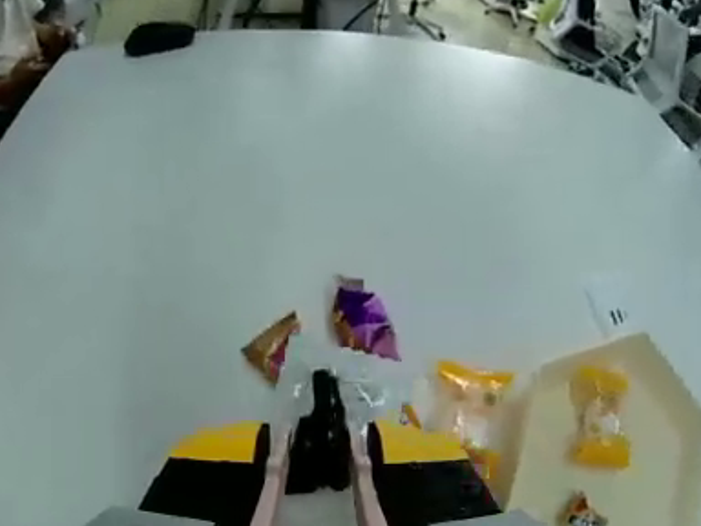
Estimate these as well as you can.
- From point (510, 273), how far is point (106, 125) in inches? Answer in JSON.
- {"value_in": 15.6}
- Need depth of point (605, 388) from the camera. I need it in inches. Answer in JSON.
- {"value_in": 8.6}
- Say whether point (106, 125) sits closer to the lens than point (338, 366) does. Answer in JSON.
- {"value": false}
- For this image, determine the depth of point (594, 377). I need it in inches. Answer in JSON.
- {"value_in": 8.8}
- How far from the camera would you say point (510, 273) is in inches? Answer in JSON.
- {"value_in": 11.3}
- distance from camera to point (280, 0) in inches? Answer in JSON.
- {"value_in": 98.1}
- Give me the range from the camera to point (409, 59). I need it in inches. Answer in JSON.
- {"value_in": 18.8}
